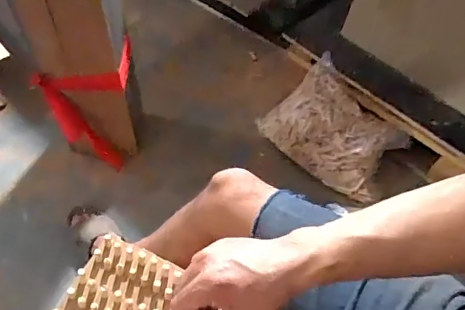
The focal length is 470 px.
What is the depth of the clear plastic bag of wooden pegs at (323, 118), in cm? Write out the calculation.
Edge pixels: (281, 101), (378, 199)
Real size ~ 36.0 cm
Size in the image = sqrt((378 - 281)**2 + (199 - 101)**2) = 138 px
Depth = focal length * real size / size in the image = 470 * 36.0 / 138 = 122.6 cm
